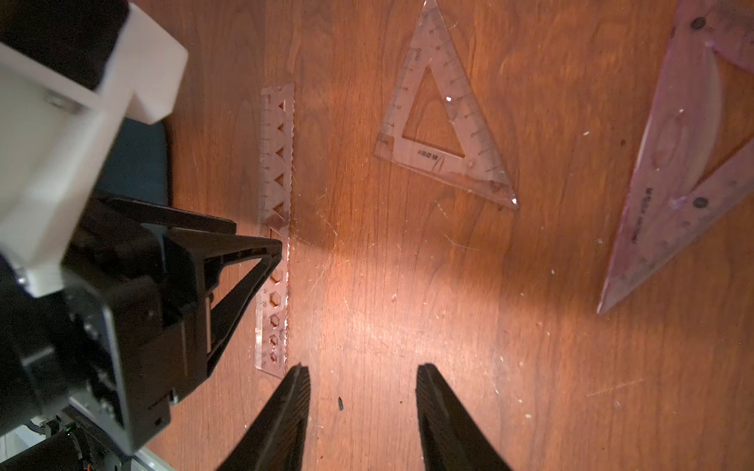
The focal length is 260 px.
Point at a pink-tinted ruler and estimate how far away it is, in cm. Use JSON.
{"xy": [276, 120], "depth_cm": 19.0}
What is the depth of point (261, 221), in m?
0.202
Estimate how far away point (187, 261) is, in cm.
11.4
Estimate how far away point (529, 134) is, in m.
0.131
